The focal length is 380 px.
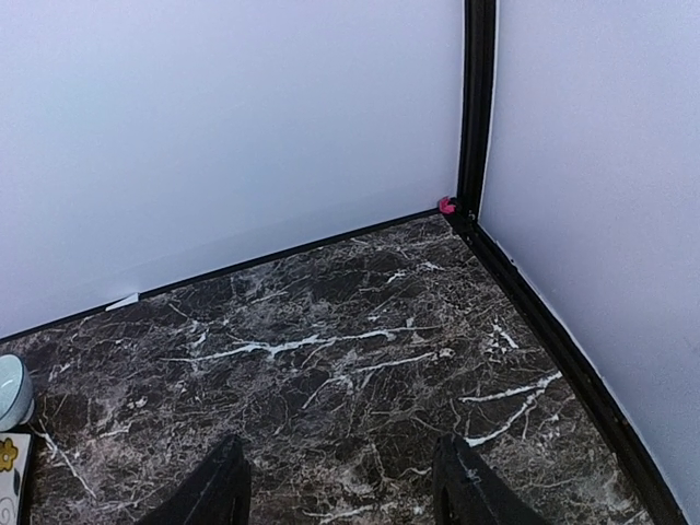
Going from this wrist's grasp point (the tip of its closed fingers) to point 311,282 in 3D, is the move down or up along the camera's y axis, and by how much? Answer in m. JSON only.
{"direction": "up", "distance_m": 0.027}

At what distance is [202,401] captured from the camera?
369 mm

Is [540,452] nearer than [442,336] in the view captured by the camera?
Yes

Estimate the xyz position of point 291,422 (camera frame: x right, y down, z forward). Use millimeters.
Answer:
(-48, 157, 346)

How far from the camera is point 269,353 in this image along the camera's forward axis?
407mm

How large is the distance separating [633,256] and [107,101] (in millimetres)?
588

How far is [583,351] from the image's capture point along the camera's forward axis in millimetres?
395

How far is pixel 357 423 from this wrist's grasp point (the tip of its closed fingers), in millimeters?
265

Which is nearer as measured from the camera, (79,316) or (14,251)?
(14,251)

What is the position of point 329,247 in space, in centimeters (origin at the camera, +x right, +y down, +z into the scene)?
(-1.4, -2.2, 52.1)

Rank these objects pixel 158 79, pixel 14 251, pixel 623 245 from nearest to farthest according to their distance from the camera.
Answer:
1. pixel 623 245
2. pixel 158 79
3. pixel 14 251

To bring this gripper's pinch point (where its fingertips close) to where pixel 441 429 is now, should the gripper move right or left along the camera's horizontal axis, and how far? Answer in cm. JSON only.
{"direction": "right", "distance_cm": 9.5}

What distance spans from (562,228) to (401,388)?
269 millimetres

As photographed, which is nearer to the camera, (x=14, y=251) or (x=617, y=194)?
(x=617, y=194)

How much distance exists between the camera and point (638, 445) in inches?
11.43

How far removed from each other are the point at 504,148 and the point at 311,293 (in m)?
0.33

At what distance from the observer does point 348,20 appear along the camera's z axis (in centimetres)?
36.9

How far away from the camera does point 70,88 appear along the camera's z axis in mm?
316

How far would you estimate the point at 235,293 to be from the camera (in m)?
0.48

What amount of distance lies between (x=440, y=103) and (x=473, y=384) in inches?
14.31

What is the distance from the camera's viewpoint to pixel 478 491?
6.4 centimetres

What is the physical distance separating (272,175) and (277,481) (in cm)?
36.1

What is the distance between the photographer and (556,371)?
0.34m

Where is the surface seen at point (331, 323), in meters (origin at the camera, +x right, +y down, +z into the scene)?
(-0.009, 0.069, 0.429)

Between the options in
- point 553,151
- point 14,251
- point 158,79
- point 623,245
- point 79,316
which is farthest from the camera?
point 79,316

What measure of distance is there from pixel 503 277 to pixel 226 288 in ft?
1.21

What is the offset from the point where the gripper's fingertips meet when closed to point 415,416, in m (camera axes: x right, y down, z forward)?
(0.072, 0.095, 0.242)
